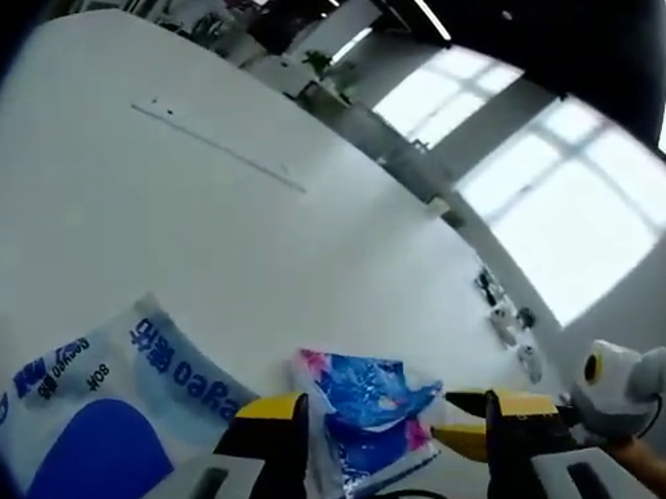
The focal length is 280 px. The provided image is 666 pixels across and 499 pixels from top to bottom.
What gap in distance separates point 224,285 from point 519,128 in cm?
301.9

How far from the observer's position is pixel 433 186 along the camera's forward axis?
2.324 meters

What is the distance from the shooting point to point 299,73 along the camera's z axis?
2677 millimetres

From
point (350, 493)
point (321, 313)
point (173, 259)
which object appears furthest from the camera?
point (321, 313)

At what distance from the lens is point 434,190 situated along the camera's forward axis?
7.645 ft

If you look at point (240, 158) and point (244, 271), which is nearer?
point (244, 271)

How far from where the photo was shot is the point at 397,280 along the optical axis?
0.425 m

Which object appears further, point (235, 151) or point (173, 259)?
point (235, 151)

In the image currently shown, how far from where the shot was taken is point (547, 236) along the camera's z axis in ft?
5.771

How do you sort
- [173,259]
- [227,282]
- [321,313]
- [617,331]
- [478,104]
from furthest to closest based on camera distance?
[478,104], [617,331], [321,313], [227,282], [173,259]

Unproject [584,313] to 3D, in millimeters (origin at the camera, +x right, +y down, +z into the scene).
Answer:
(1770, 430, 1366)

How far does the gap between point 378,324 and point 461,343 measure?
0.732 ft

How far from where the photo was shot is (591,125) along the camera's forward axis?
1583mm

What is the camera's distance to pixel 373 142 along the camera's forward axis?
220.1cm

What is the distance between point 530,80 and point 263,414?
3.614 metres

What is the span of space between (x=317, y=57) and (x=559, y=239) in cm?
325.9

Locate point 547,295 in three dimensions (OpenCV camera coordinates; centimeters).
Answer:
(159.1, 32.0, 163.9)

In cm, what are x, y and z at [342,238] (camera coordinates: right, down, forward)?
(1.4, -1.6, 39.7)

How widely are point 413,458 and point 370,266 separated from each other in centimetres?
26.6

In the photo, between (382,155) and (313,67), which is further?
(313,67)

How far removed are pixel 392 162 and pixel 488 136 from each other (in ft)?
3.917

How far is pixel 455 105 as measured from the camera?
112.78 inches

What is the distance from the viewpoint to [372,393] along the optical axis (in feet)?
0.623
